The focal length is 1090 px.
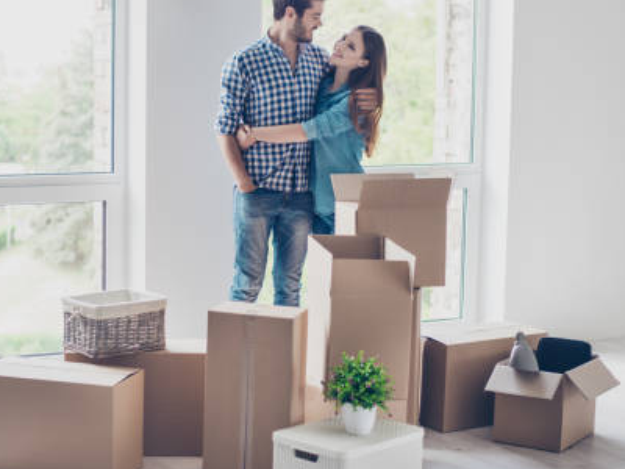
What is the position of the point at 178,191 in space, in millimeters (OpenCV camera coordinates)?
(-517, -166, 4198)

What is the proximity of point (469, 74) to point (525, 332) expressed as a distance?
1504mm

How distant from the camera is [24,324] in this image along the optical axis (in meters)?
4.17

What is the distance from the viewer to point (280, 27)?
388 centimetres

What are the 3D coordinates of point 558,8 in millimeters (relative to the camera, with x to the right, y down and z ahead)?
(1087, -999, 4879)

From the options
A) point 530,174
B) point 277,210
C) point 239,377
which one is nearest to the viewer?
point 239,377

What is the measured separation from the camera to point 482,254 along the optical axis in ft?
16.5

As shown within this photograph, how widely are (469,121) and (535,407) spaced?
1.80 meters

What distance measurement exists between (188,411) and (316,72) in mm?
1315

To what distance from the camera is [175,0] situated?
4.11 meters

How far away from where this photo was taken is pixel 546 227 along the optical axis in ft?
16.4

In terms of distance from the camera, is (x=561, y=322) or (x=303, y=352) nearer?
(x=303, y=352)

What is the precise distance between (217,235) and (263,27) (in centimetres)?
88

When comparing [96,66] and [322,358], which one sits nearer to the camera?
[322,358]

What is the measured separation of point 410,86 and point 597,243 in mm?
1157

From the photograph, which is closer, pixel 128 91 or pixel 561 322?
pixel 128 91

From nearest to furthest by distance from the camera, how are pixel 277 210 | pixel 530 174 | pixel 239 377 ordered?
pixel 239 377 < pixel 277 210 < pixel 530 174

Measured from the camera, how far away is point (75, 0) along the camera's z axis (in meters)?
4.14

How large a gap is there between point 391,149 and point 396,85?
285mm

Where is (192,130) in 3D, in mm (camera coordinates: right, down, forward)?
(-462, -402, 4193)

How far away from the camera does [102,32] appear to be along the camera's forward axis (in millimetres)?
4202

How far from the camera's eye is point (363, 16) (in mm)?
4707

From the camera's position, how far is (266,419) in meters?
3.10
